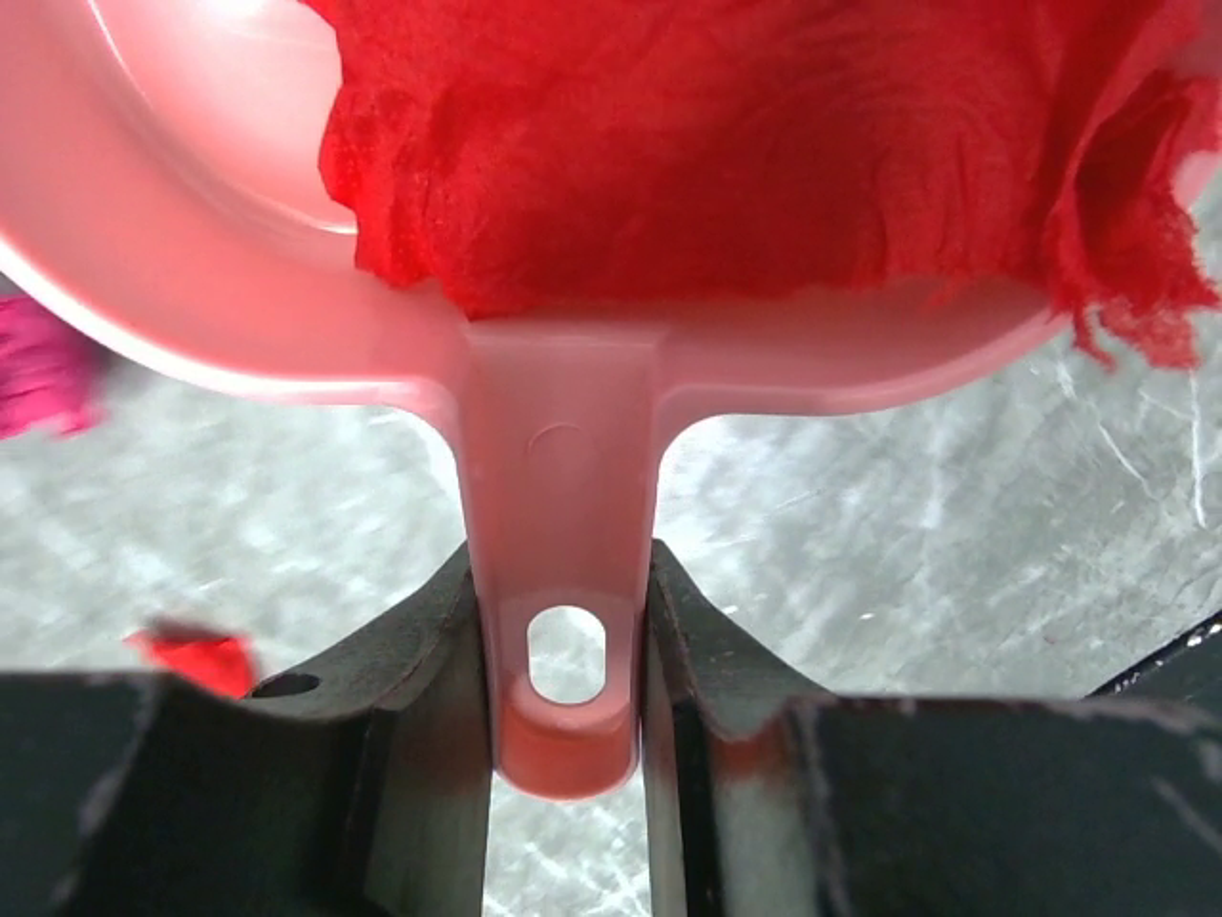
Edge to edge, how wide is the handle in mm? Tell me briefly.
26 millimetres wide.
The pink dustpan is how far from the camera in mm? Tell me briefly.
It's about 99 millimetres away.
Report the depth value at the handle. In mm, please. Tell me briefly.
It's 103 millimetres away.
